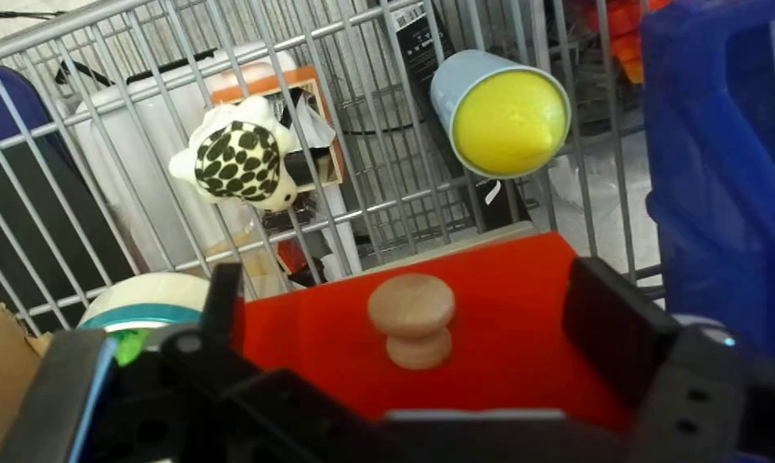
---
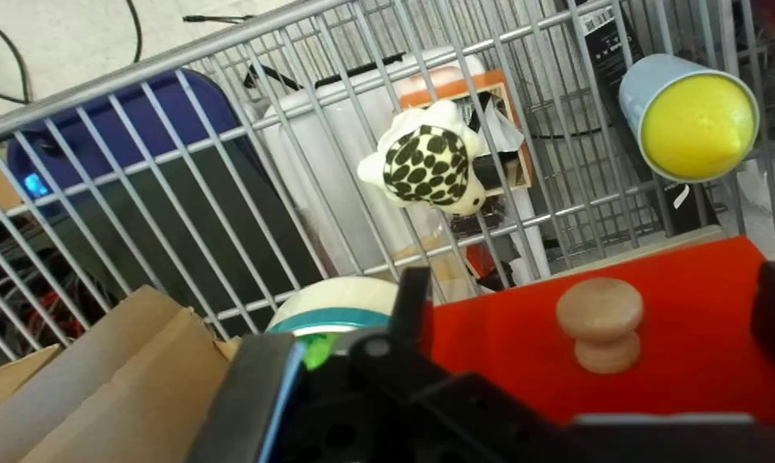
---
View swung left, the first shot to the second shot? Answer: yes
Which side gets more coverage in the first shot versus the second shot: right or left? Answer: right
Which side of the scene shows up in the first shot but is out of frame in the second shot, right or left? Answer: right
